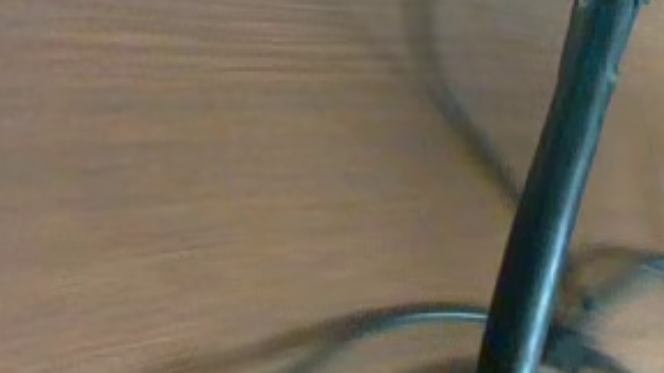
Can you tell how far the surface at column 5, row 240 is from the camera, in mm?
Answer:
290 millimeters.
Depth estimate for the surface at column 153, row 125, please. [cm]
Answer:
Approximately 32.2 centimeters.
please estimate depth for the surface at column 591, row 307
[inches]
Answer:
Roughly 14.4 inches from the viewpoint.
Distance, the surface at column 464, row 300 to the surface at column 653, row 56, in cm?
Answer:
Roughly 22.4 centimeters.
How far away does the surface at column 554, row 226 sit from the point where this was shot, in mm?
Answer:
Roughly 81 millimeters.
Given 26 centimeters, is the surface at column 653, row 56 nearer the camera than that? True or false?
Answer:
false
